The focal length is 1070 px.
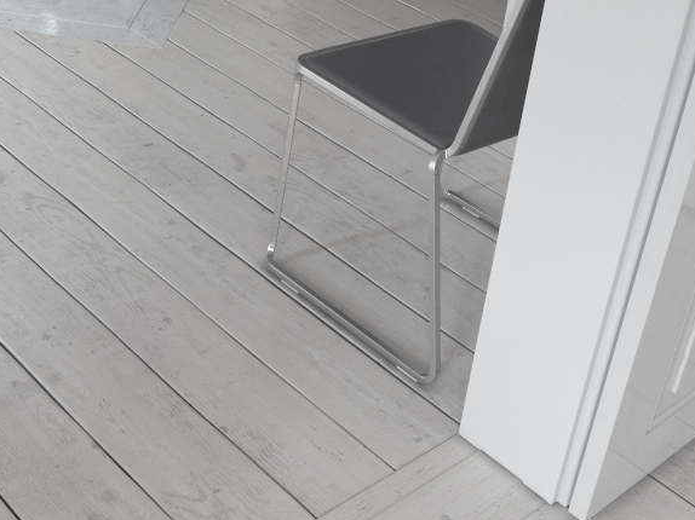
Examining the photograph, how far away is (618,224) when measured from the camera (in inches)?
57.6

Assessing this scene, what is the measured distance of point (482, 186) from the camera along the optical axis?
2645mm

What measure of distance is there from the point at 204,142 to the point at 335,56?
0.73 meters

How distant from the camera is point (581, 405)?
164 cm

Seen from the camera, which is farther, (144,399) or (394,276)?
(394,276)

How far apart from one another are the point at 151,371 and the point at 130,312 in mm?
183

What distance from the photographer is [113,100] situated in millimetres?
2846

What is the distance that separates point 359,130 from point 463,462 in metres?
1.25

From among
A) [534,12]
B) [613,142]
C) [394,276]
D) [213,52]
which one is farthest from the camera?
[213,52]

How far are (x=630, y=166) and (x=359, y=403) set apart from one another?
728 mm

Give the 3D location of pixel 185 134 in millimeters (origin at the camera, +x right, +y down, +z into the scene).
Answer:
(-399, -312, 2719)

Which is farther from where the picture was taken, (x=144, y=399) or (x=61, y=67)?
(x=61, y=67)

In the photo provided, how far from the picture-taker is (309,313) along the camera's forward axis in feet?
7.00

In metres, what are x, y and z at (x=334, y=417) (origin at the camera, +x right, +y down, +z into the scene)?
(-0.02, 0.28, 1.89)

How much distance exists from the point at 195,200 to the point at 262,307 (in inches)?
16.9

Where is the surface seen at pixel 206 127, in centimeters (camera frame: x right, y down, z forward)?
(-35, -34, 276)

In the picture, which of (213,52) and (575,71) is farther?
(213,52)

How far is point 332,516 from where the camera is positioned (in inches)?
66.4

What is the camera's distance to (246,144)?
2705 millimetres

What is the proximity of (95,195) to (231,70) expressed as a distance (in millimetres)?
782

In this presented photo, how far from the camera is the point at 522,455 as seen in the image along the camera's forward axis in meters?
1.76

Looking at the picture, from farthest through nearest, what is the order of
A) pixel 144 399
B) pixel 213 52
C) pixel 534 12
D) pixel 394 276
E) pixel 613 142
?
pixel 213 52 → pixel 394 276 → pixel 144 399 → pixel 534 12 → pixel 613 142

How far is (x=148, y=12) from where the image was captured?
336cm
